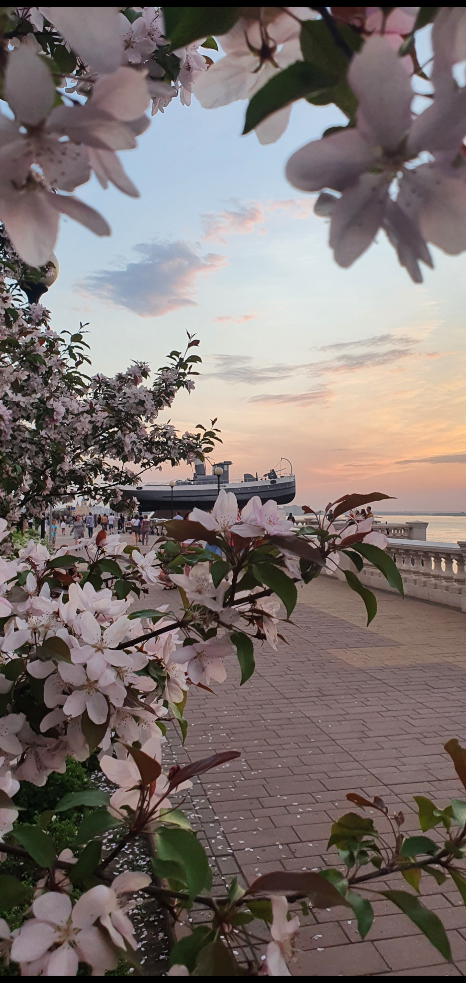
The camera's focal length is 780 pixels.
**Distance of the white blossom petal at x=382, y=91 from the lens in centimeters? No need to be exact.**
17 cm

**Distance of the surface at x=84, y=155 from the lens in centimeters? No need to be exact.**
19 cm

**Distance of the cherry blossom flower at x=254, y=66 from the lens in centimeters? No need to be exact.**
25 cm

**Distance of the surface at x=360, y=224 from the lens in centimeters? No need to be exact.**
19 cm

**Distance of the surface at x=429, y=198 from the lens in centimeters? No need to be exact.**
18 cm

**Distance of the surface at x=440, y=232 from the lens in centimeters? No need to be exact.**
19 cm

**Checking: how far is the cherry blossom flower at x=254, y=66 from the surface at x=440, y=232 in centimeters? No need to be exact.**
10 cm

